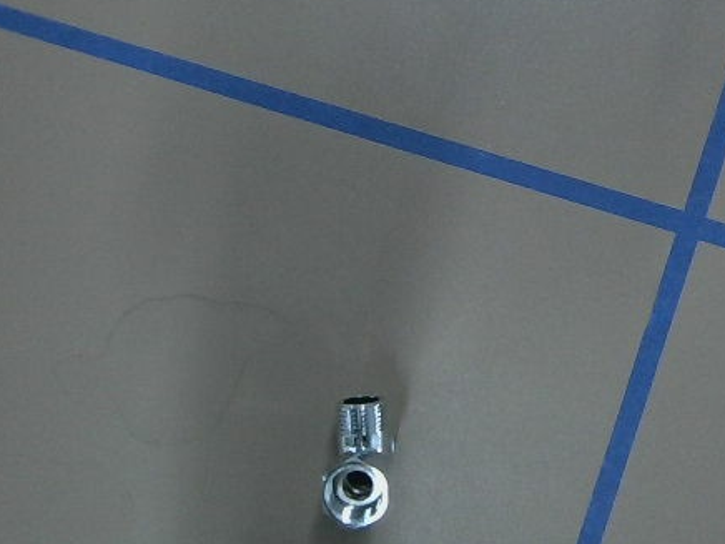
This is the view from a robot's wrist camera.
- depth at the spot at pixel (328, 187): 13.3 in
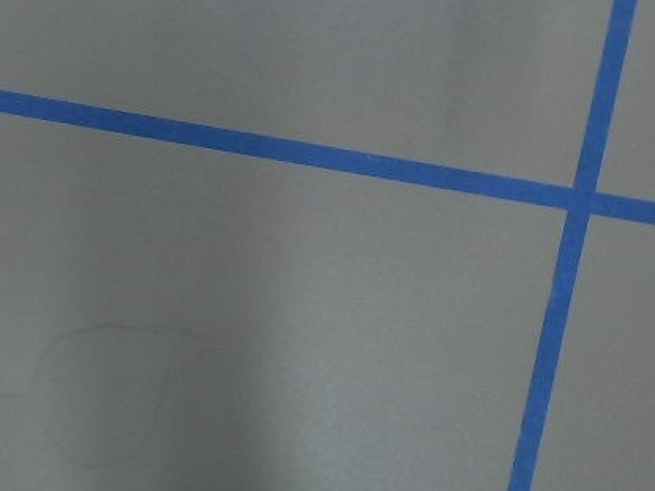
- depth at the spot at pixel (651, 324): 13.4 in
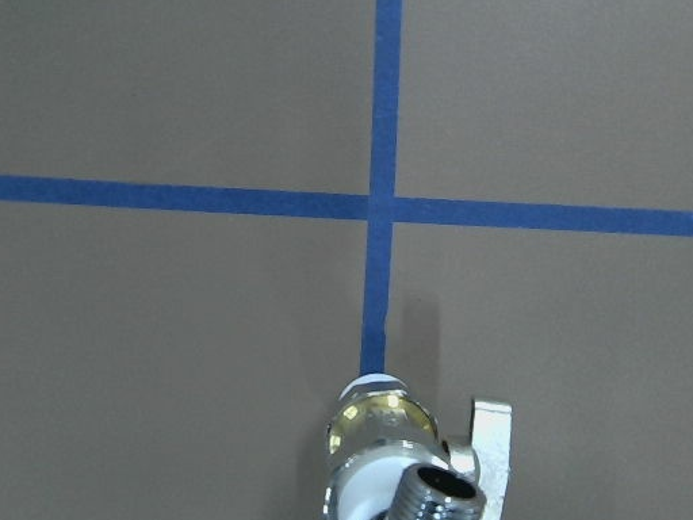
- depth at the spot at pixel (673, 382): 9.8 in
